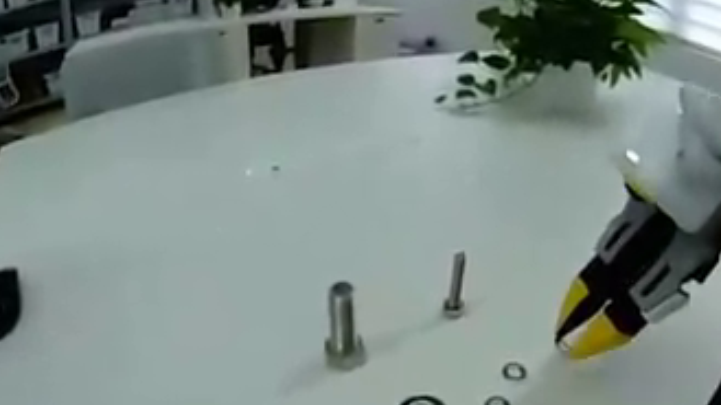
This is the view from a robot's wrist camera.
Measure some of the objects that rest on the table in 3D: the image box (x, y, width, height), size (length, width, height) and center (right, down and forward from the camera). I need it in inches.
1. small metal bolt: [324, 282, 42, 88]; [1.0, 0.6, 2.6]; [-0.5, 3.7, 12.8] in

